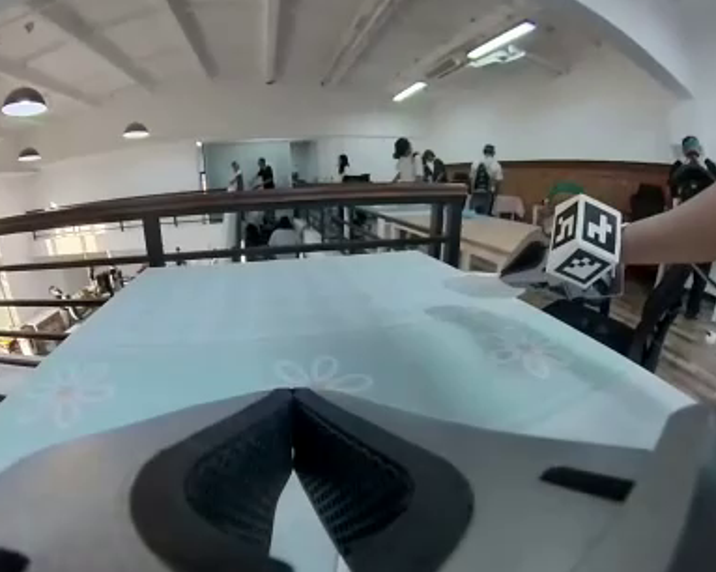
Tell me the distance between the camera and point <275, 2>. In meters, please. Return JSON.
Answer:
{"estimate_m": 2.5}
Tell me the distance between the camera and point <395, 30>. In meters, please. Return JSON.
Answer:
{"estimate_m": 3.5}
Tell me the distance between the camera and point <513, 129>. In meters, please. Return JSON.
Answer:
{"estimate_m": 4.4}
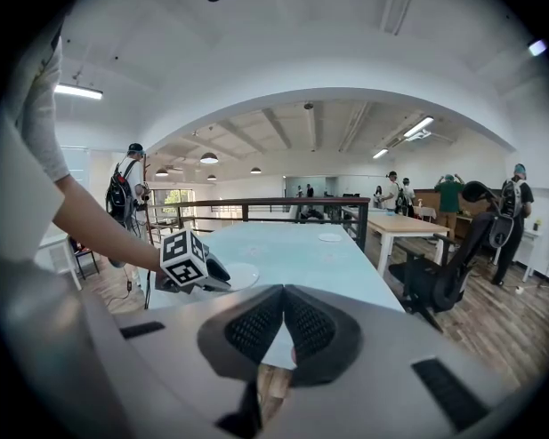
Tell me the distance between the camera and the small plate at pixel <329, 238>. In meters, please. Return JSON.
Answer:
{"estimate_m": 0.8}
Tell me the distance between the camera and point <207, 242>. In meters, please. Return JSON.
Answer:
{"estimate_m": 0.8}
Tell me the distance between the camera and point <245, 284>. In meters, please. Return JSON.
Answer:
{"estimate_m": 0.4}
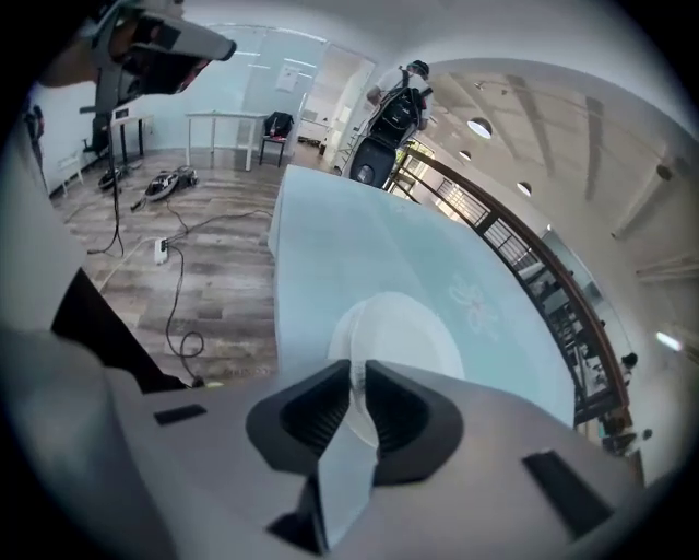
Tell me the distance between the camera and point <381, 252>. In meters, please. Return JSON.
Answer:
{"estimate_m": 0.3}
Tell me the distance between the camera and point <365, 279>. In meters, please. Return JSON.
Answer:
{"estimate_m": 0.2}
Tell me the distance between the camera and point <392, 256>. In meters, please. Return JSON.
Answer:
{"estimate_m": 0.3}
